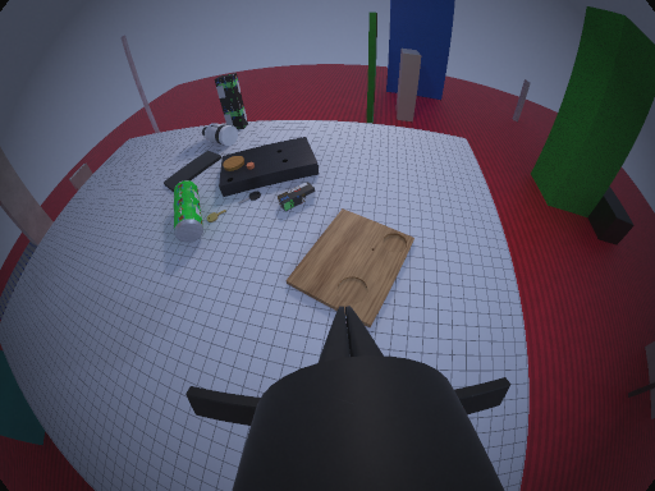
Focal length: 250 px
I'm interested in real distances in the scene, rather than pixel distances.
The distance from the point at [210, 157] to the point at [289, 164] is 0.245 m.
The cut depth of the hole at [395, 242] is 0.005 m.
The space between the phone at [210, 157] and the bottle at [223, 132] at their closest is 0.030 m.
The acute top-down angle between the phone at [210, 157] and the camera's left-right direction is 54 degrees.
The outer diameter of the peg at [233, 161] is 0.047 m.
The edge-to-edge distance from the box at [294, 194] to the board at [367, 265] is 0.064 m.
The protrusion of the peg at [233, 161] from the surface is 0.008 m.
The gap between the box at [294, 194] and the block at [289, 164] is 0.042 m.
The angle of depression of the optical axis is 53 degrees.
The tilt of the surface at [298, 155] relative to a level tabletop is 0 degrees.
